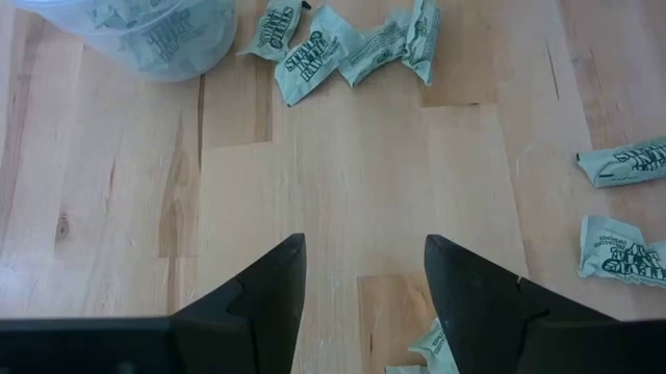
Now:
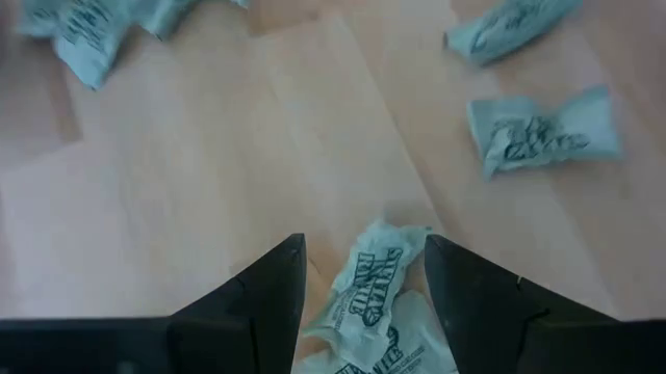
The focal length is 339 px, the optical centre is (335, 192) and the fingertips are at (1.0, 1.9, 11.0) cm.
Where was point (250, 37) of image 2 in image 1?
[419, 105]
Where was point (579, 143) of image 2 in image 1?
out of view
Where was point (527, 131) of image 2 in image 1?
[626, 252]
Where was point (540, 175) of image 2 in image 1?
[627, 291]
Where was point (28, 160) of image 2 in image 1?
[227, 145]
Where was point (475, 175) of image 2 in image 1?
[571, 272]
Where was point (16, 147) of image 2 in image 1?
[221, 132]
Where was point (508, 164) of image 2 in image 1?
[603, 273]
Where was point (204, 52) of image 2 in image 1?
[381, 105]
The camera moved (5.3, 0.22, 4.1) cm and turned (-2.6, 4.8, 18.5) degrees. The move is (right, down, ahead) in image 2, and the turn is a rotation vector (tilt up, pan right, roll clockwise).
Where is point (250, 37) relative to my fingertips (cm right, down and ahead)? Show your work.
Same point in image 1: (419, 105)
Lens distortion: small
With the camera's turn undone = (419, 105) rotated by (2.6, -4.8, -18.5) degrees = (357, 72)
Shift in x = 357 − 250 = 107 px
Pixels from centre = 357 − 335 = 22 px
Depth = (focal length × move right − pixels from centre × move ahead) ÷ shift = (339 × 5.3 − 22 × 4.1) ÷ 107 = (1796.7 − 90.2) ÷ 107 = 1706.5 ÷ 107 = 15.9 cm
Right of the camera = (x − centre x) × depth ÷ focal length = (250 − 335) × 15.9 ÷ 339 = -4.0 cm
Down from the camera = (y − centre y) × depth ÷ focal length = (37 − 192) × 15.9 ÷ 339 = -7.3 cm
Offset = (right, down, depth) − fingertips = (-4.0, -7.3, 15.9) − (1.0, 1.9, 11.0) = (-5.0, -9.2, 4.9) cm
If I closed now, would that point be between the fingertips? no
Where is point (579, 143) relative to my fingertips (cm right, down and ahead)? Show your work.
Same point in image 1: out of view, so can't triangulate
Depth by eye ≈ 12.8 cm
Right of the camera = (x − centre x) × depth ÷ focal length = (579 − 335) × 12.8 ÷ 339 = 9.2 cm
Down from the camera = (y − centre y) × depth ÷ focal length = (143 − 192) × 12.8 ÷ 339 = -1.9 cm
Offset = (right, down, depth) − fingertips = (9.2, -1.9, 12.8) − (1.0, 1.9, 11.0) = (8.2, -3.8, 1.8) cm
If I closed now, would that point be between the fingertips? no
